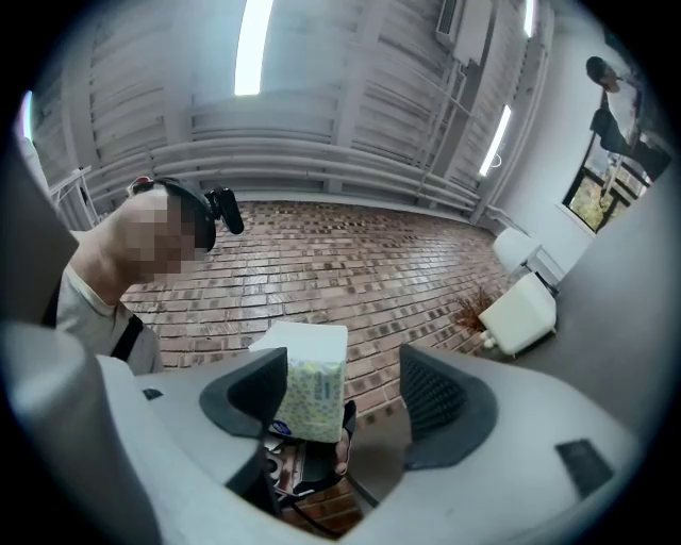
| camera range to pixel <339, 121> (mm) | 1272 |
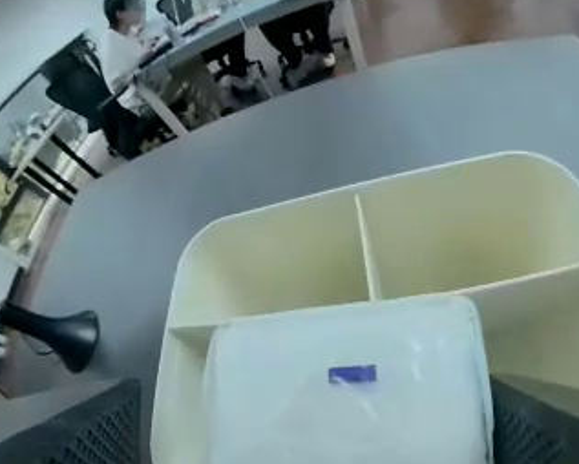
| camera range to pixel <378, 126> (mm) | 334 |
